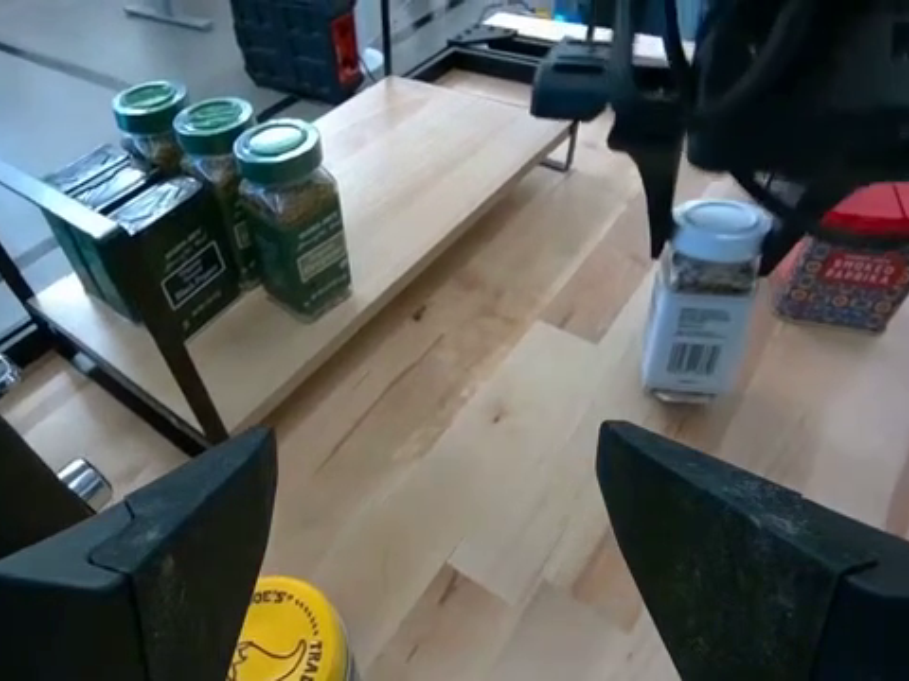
- Suppose I mirror this picture across its horizontal axis. Would the green lid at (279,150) then appear on the left or right?
- left
- To push the green lid away from the white-lidded jar at (703,294), should I put my hand on the left or right side of the green lid, as seen from the camera?
- right
- As a shutter curtain closes across the frame starting from the left, which is hidden last, the green-lidded spice jar at (286,188) or the white-lidded jar at (703,294)?
- the white-lidded jar
